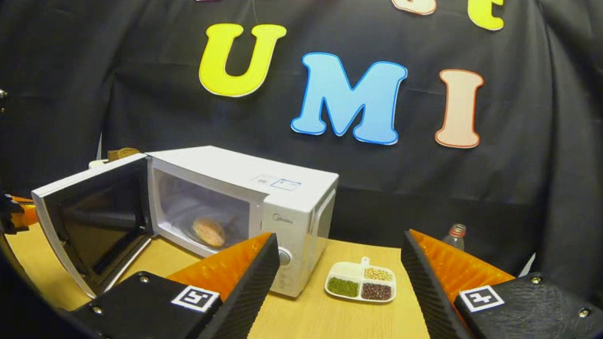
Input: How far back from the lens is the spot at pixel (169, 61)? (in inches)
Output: 33.3 in
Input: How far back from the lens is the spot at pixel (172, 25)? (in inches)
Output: 32.3 in
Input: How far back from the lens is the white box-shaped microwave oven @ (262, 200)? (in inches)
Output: 16.6 in
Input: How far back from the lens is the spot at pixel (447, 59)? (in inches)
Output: 24.6 in
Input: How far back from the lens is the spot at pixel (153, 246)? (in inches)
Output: 19.7 in
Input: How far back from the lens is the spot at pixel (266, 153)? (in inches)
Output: 33.1 in
